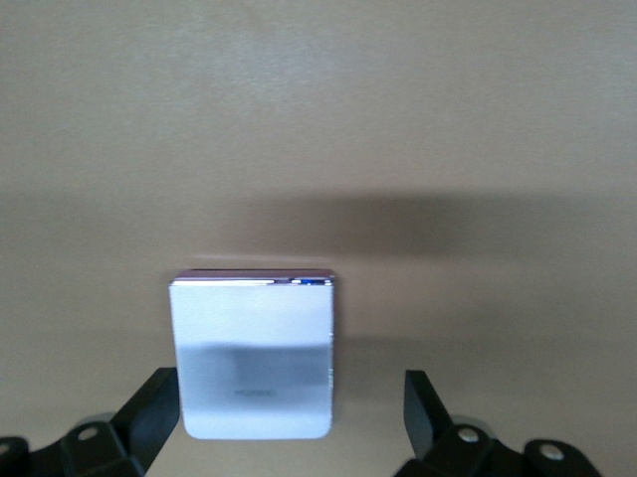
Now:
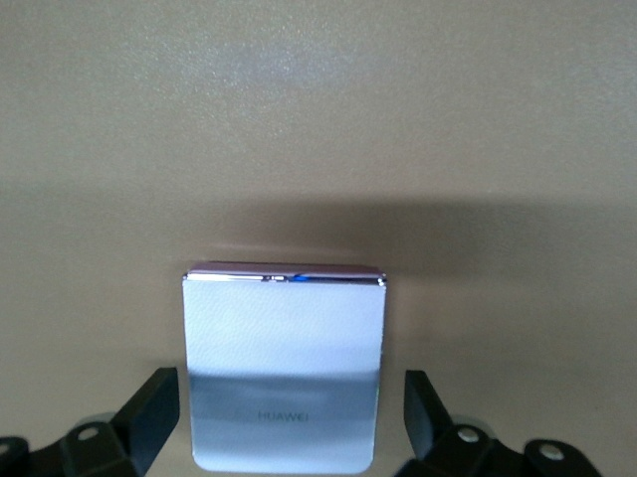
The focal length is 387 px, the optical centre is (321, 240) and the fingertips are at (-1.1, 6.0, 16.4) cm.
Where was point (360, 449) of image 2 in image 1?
[319, 420]
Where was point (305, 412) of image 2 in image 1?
[272, 390]
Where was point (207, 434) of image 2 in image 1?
[195, 409]
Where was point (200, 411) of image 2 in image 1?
[188, 390]
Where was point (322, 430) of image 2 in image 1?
[288, 404]
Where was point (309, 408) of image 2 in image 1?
[275, 386]
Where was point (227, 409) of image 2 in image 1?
[210, 388]
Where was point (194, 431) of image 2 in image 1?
[184, 408]
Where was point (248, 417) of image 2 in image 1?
[227, 394]
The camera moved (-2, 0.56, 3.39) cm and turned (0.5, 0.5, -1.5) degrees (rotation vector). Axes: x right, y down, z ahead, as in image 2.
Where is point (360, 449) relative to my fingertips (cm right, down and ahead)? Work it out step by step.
In image 1: (319, 420)
Lens distortion: small
Without the rotation = (319, 420) rotated by (-0.5, -0.5, 1.5) degrees = (311, 424)
Disparity in x = 311 - 360 = -49 px
Pixels from centre = 311 - 321 = -10 px
Depth = (focal length * move right - pixels from centre * move ahead) / disparity = (387 * (-2) - (-10) * 3.39) / (-49) = (-774 - (-33.9)) / (-49) = -740.1 / (-49) = 15.1 cm
Right of the camera: about 1.6 cm
Down from the camera: about 8.3 cm
From the fingertips = (right, down, depth) - fingertips = (1.6, 8.3, 15.1) - (-1.1, 6.0, 16.4) = (2.7, 2.3, -1.3) cm
Between the fingers? no
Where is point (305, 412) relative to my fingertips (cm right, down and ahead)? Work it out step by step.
In image 1: (272, 390)
Lens distortion: small
Without the rotation = (272, 390) rotated by (-0.5, -0.5, 1.5) degrees = (264, 393)
Disparity in x = 264 - 305 = -41 px
Pixels from centre = 264 - 321 = -57 px
Depth = (focal length * move right - pixels from centre * move ahead) / disparity = (387 * (-2) - (-57) * 3.39) / (-41) = (-774 - (-193.23)) / (-41) = -580.77 / (-41) = 14.2 cm
Right of the camera = (x - centre x) * depth / focal length = (305 - 321) * 14.2 / 387 = -0.6 cm
Down from the camera = (y - centre y) * depth / focal length = (412 - 240) * 14.2 / 387 = 6.3 cm
From the fingertips = (right, down, depth) - fingertips = (-0.6, 6.3, 14.2) - (-1.1, 6.0, 16.4) = (0.5, 0.3, -2.2) cm
Between the fingers? yes
